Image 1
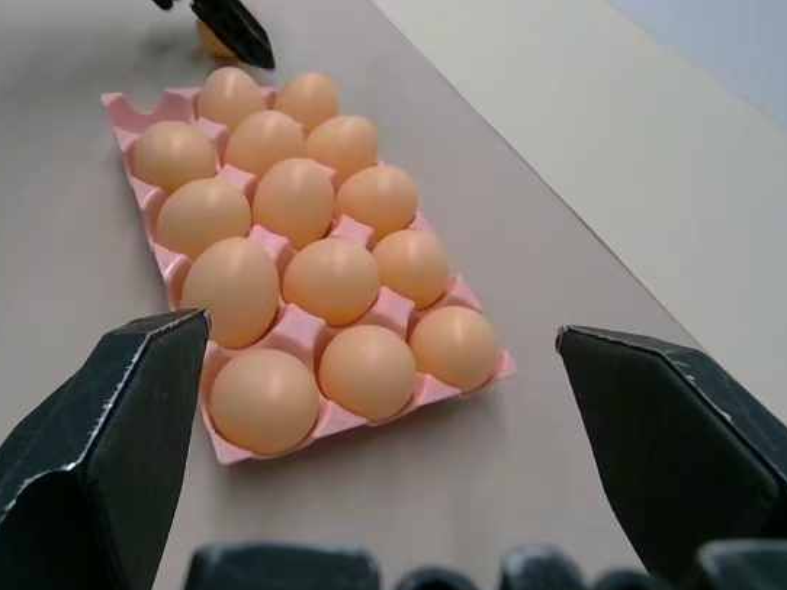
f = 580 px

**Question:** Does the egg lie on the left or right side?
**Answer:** left

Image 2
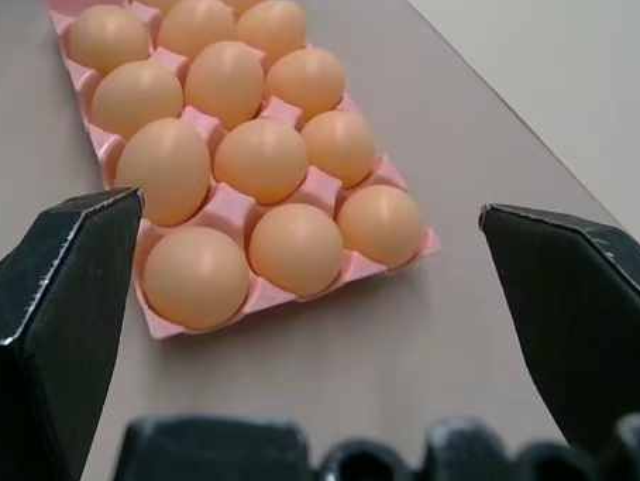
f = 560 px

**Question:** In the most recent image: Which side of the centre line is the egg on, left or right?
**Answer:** left

